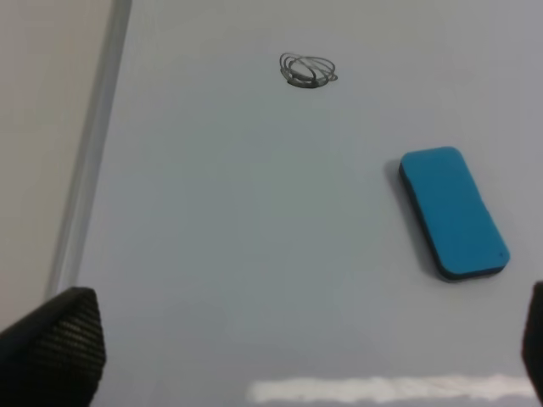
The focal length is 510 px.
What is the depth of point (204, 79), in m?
0.574
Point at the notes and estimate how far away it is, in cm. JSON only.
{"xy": [307, 69], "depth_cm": 57.3}
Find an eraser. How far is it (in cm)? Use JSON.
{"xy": [454, 212], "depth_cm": 45.4}
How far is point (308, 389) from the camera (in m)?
0.401
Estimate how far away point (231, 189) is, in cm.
50.2
